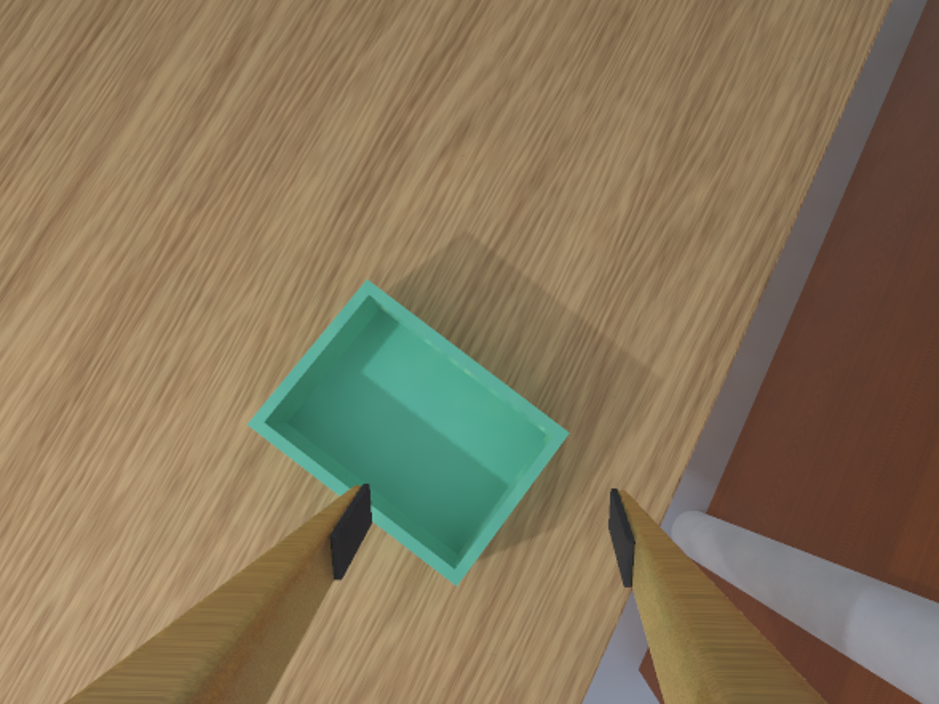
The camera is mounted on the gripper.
Query: How far forward, along the gripper's axis, is the tray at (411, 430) from the tips of the jaws, in inches? Leave out the unit.
Result: 6.4
Query: how much the gripper must go left-right, up-down and front-back for touching pixel (371, 679), in inches? Leave out the unit. Count right and down and forward as positive.
Result: (-3.1, 6.8, 4.5)
Query: What is the remaining forward travel for the fingers to reach pixel (56, 227), in inches? Leave out the unit.
Result: 7.6
Query: Side of the tray with respect to the end effector: left or right?
Result: left
Query: The gripper must shift which way to line up with pixel (56, 227), left or right?
Result: left
Query: Please say if pixel (441, 136) is on the left or right of the tool.
Result: left
Query: Along the line the hand is pointing, how far ahead of the fingertips does pixel (441, 136) lie, in inches? Leave out the unit.
Result: 9.2
